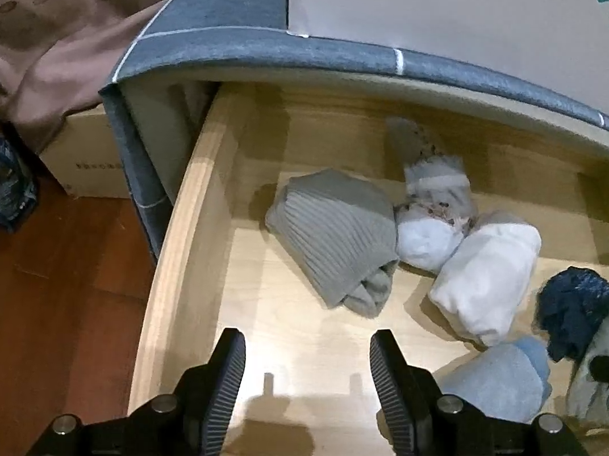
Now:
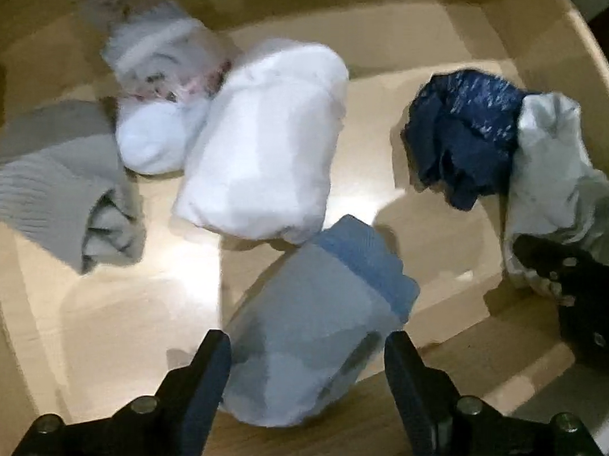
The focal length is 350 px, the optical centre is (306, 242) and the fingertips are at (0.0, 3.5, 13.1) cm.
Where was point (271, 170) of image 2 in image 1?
[498, 294]
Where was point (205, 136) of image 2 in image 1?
[463, 257]
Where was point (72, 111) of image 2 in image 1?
[372, 192]
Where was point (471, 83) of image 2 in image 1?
[591, 278]
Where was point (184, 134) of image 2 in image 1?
[447, 249]
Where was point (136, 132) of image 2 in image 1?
[419, 233]
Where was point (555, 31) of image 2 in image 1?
out of view
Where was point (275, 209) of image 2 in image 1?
[489, 318]
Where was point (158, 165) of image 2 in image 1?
[420, 261]
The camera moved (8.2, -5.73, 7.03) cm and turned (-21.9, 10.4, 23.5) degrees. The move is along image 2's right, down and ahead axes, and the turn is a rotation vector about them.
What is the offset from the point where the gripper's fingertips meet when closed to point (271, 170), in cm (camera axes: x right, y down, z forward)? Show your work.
In image 1: (498, 294)
Lens distortion: too large to triangulate
Depth by eye ≈ 12.7 cm
Right of the camera = (x - centre x) · depth / focal length = (271 - 306) · 12.7 / 350 = -1.3 cm
Down from the camera = (y - centre y) · depth / focal length = (170 - 242) · 12.7 / 350 = -2.6 cm
Offset = (right, down, depth) - fingertips = (-1.3, -2.6, 12.7) - (0.0, 3.5, 13.1) = (-1.3, -6.1, -0.4) cm
Between the fingers? no
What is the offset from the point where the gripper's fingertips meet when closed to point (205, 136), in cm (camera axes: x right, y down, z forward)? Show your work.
In image 1: (463, 257)
Lens distortion: too large to triangulate
Depth by eye ≈ 12.5 cm
Right of the camera ≈ -3.8 cm
Down from the camera ≈ -4.0 cm
Offset = (right, down, depth) - fingertips = (-3.8, -4.0, 12.5) - (0.0, 3.5, 13.1) = (-3.8, -7.5, -0.6) cm
Between the fingers? no
